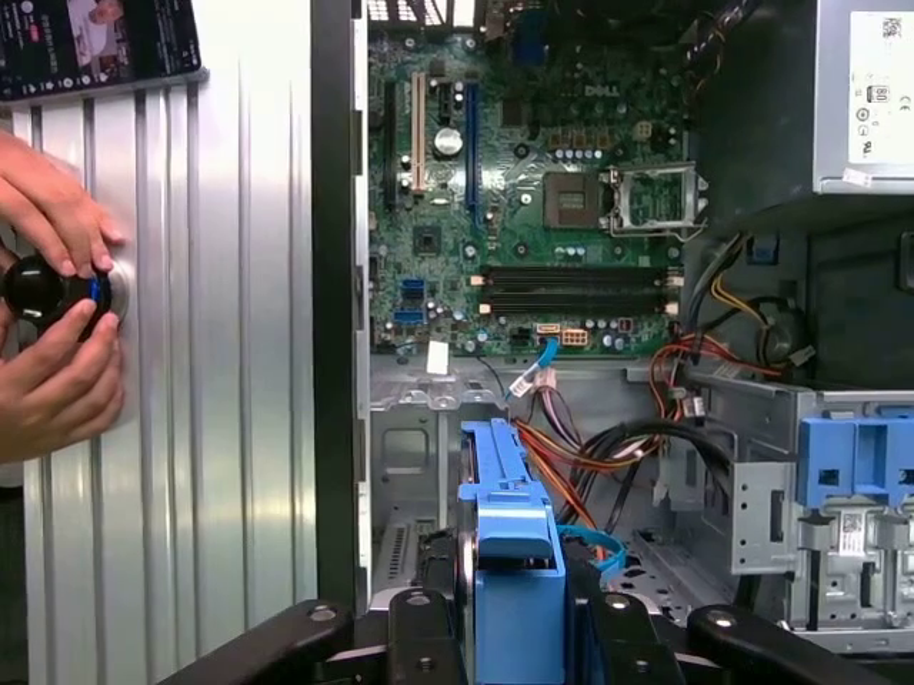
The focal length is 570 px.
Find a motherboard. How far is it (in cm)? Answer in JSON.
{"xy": [534, 179], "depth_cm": 42.8}
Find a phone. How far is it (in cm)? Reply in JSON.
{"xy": [64, 49], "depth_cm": 42.0}
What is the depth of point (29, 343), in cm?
40.9
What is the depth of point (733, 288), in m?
0.447
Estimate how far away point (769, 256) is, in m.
0.446
